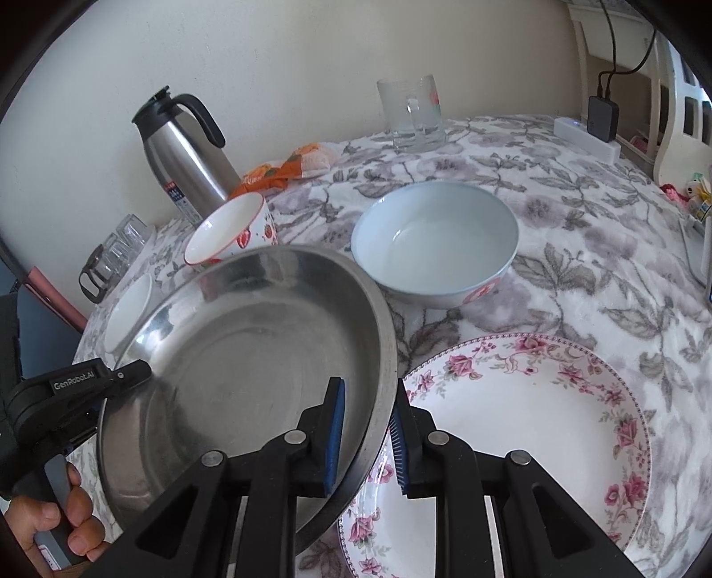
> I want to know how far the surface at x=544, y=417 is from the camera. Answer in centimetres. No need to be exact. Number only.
13
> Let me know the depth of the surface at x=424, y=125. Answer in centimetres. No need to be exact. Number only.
29
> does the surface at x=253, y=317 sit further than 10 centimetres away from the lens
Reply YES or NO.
YES
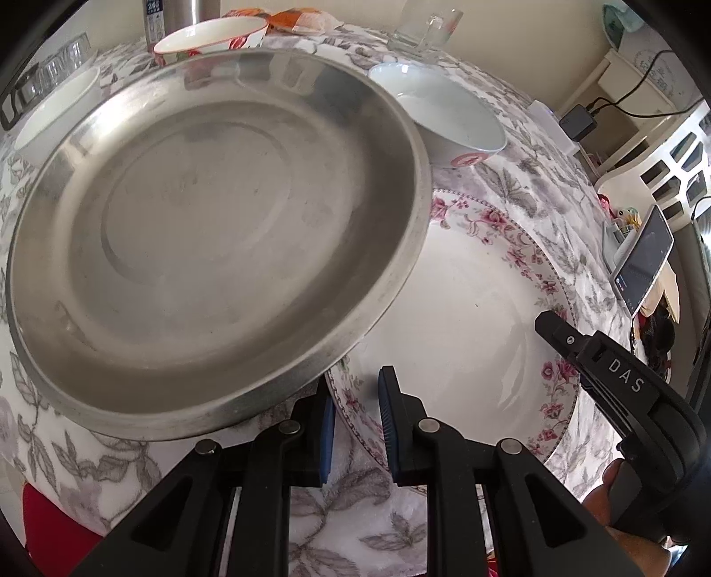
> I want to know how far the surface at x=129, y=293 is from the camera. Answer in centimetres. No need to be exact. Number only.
9
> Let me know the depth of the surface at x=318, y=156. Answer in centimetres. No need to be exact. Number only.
13
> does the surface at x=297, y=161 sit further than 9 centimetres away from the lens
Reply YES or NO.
YES
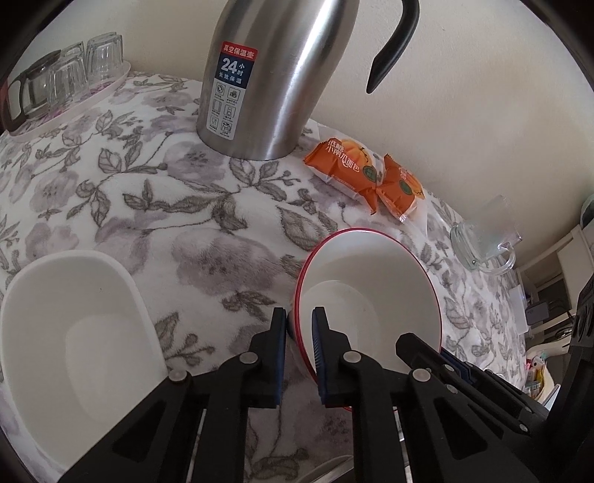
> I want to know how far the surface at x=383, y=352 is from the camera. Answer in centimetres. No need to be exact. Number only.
16
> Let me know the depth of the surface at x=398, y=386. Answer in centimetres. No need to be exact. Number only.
7
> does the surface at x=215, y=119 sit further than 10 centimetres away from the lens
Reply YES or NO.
YES
